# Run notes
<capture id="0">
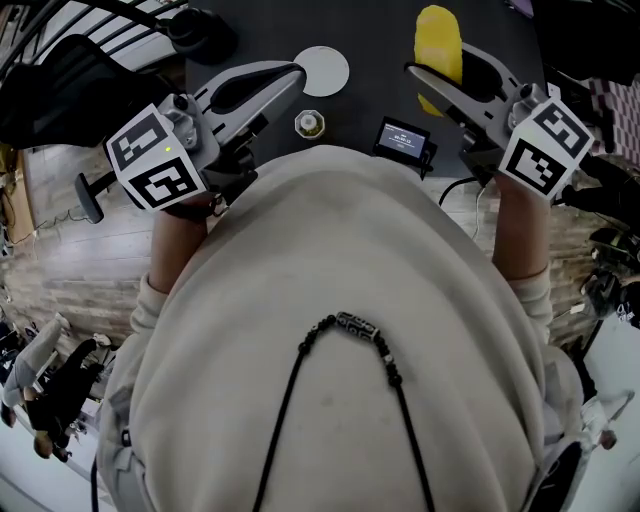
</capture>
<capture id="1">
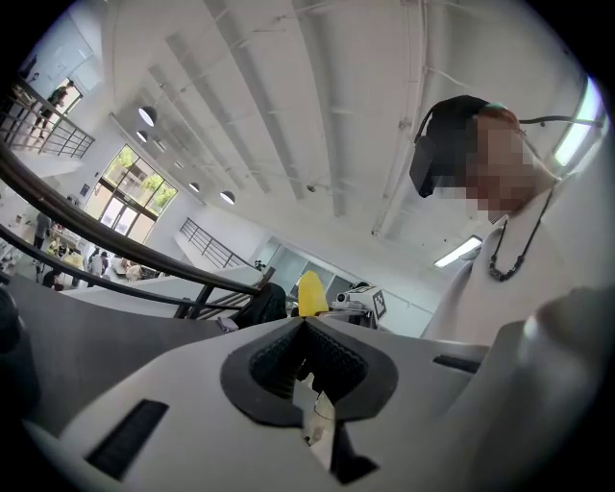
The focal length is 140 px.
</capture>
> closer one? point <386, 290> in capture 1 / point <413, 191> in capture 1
point <413, 191> in capture 1
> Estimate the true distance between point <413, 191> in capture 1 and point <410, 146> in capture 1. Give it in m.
0.96
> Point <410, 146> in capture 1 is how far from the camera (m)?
1.30
